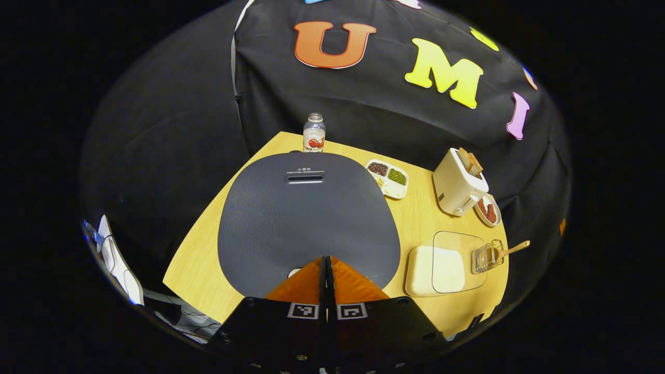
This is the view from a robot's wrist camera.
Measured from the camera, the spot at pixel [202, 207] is 71.2cm away.
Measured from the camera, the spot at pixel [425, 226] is 38.3cm away.
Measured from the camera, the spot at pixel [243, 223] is 15.8cm away.
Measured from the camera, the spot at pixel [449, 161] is 42.9cm away.
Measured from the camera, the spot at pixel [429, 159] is 65.0cm away.
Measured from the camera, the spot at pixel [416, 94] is 47.0cm away.
